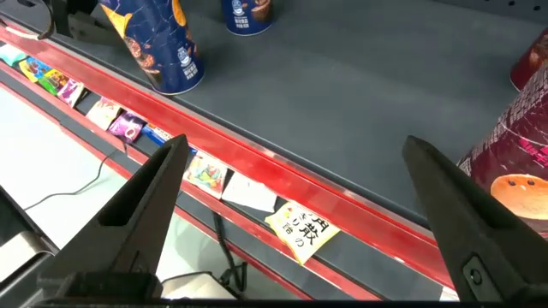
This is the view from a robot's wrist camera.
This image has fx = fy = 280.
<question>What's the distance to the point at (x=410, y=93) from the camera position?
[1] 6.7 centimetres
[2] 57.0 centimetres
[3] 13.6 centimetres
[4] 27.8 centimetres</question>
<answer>4</answer>
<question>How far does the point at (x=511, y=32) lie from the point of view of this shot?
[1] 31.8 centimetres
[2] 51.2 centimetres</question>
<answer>1</answer>
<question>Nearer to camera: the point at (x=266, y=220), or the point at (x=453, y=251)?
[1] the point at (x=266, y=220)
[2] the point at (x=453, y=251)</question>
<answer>2</answer>
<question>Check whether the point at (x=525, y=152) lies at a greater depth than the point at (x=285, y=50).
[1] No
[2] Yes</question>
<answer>1</answer>
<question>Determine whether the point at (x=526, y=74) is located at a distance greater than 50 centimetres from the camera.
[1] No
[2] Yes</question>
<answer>1</answer>
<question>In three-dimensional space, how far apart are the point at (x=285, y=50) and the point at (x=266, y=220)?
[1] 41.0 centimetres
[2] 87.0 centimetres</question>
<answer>1</answer>
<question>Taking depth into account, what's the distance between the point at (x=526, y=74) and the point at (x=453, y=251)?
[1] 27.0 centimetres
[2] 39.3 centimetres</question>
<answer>1</answer>
